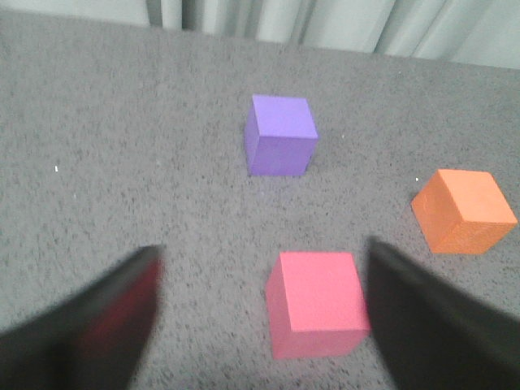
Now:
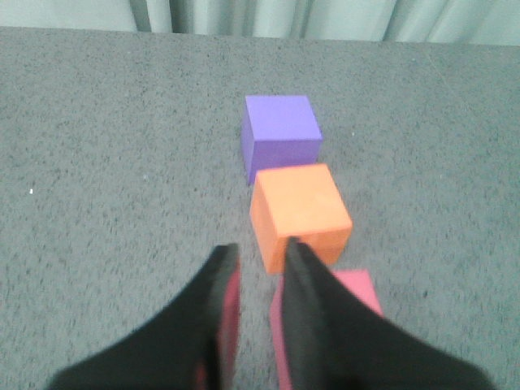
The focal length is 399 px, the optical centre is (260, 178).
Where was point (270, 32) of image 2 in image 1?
[273, 37]
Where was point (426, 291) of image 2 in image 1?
hidden
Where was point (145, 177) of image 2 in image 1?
[158, 163]
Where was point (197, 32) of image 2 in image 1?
[205, 31]
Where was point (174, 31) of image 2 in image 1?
[184, 29]
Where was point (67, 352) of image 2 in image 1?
hidden
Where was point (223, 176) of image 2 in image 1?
[228, 167]
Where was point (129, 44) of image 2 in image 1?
[142, 38]
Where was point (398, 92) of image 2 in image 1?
[385, 101]
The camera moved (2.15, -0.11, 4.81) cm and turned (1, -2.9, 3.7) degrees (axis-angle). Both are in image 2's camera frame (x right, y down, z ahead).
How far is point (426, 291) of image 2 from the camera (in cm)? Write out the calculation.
In image 1: hidden, so can't triangulate
Estimated depth ~ 32.9 cm
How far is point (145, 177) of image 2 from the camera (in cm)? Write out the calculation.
In image 1: (158, 163)
Lens distortion: small
Corrected for the turn = (158, 163) rotated by (-1, 2.9, -3.7) degrees = (179, 176)
Disparity in x = 179 - 145 = 34 px
Pixels from centre = 179 - 260 = -81 px
Depth = (focal length * move right - pixels from centre * move ahead) / disparity = (399 * 2.15 - (-81) * 4.81) / 34 = (857.85 - (-389.61)) / 34 = 1247.46 / 34 = 36.7 cm
